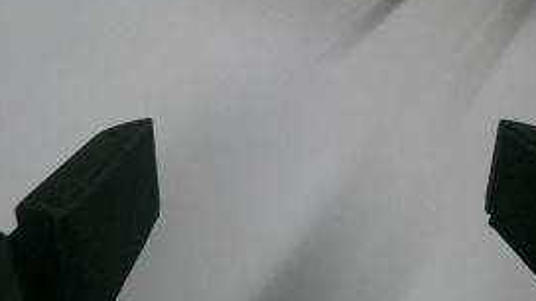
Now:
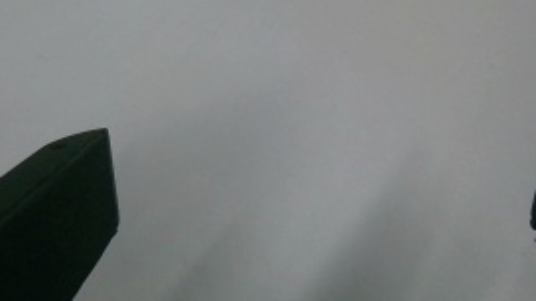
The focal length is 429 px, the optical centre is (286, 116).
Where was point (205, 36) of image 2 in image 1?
[224, 152]
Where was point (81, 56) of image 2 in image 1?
hidden
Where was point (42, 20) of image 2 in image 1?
[67, 147]
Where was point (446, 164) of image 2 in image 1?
[465, 281]
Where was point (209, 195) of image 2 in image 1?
out of view
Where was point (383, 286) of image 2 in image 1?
out of view
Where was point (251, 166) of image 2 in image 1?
[276, 299]
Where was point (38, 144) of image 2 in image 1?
hidden
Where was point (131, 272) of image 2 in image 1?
out of view
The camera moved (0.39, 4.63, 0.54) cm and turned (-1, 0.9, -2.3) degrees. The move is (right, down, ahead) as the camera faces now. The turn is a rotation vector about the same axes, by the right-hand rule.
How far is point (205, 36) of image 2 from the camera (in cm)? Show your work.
Same point in image 1: (224, 152)
Lens distortion: small
Corrected for the turn = (224, 152) rotated by (1, -0.9, 2.3) degrees = (216, 142)
Disparity in y = 142 - 36 = 106 px
Pixels from centre = 142 - 116 = 26 px
Depth = (focal length · move down - pixels from centre · move ahead) / disparity = (429 · 4.63 - 26 · 0.54) / 106 = (1986.27 - 14.04) / 106 = 1972.23 / 106 = 18.6 cm
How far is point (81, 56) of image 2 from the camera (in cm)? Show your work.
Same point in image 1: hidden, so can't triangulate
Depth ≈ 17.0 cm
